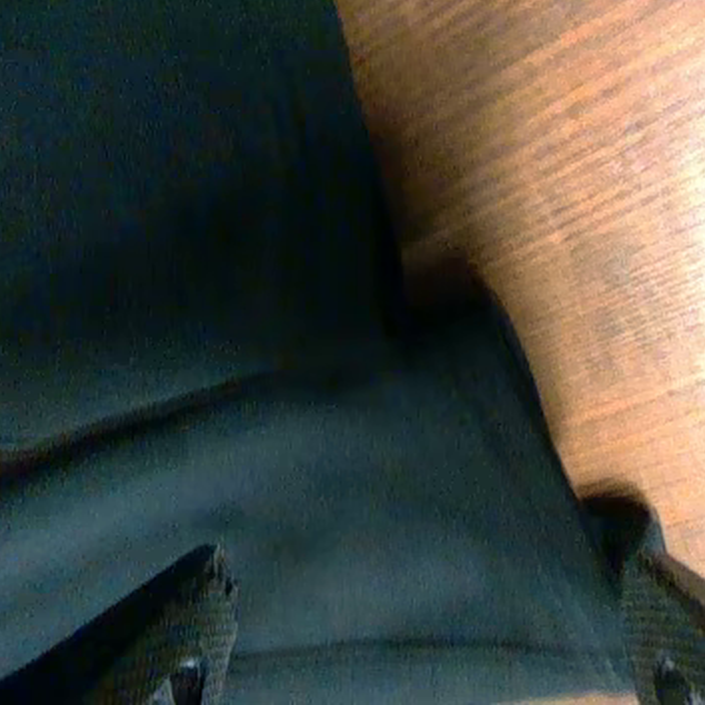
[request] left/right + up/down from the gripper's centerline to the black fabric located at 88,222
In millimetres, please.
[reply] 50 to the left, 48 up
